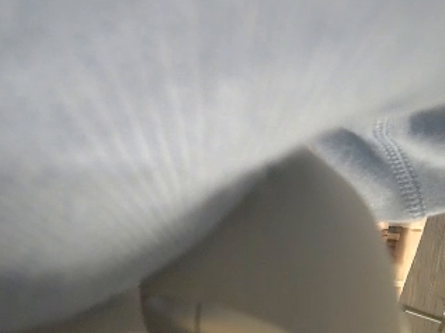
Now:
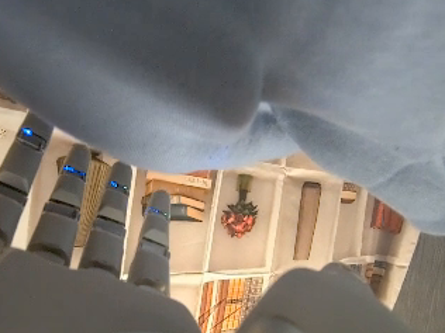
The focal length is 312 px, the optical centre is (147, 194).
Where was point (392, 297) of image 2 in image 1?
[408, 260]
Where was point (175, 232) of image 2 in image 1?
hidden
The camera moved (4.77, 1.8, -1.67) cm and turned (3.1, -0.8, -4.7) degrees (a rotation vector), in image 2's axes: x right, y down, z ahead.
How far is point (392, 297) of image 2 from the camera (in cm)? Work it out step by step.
Match in image 1: (408, 260)
Lens distortion: small, but non-square pixels can throw off triangulation
Depth: about 94.7 cm
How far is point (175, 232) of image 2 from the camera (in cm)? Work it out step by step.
Match in image 1: hidden, so can't triangulate
Depth: about 52.9 cm
